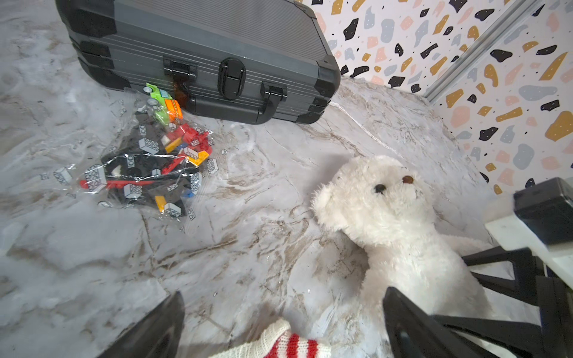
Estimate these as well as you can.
Q: Kindly provide the distance between the surface at x=198, y=35 and the small green-and-orange toy truck at x=163, y=103.
A: Close to 86 mm.
Q: Check which of the small green-and-orange toy truck at x=163, y=103 and the surface at x=300, y=24 is farther from the camera.
A: That would be the surface at x=300, y=24.
Q: Verify: the surface at x=198, y=35 has smaller depth from the camera than the surface at x=187, y=99. Return a boolean.
A: True
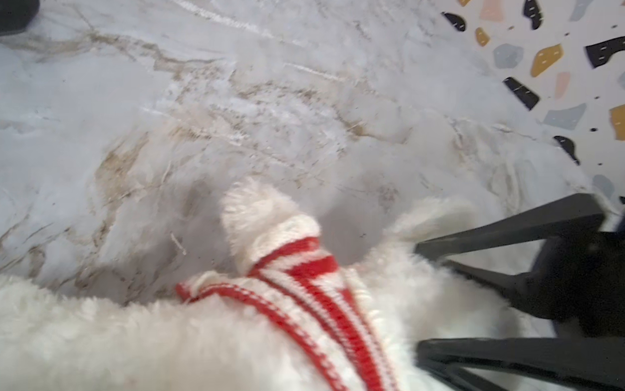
Q: Kindly provide the distance between the surface at x=447, y=334 and the collar at x=316, y=290.
A: Close to 76 mm.
Q: Check which of the surface at x=624, y=252 and the collar at x=316, y=290 is farther from the camera.
A: That would be the surface at x=624, y=252.
Q: Verify: the surface at x=610, y=144 has smaller depth from the camera than the surface at x=249, y=130. Return a boolean.
A: False
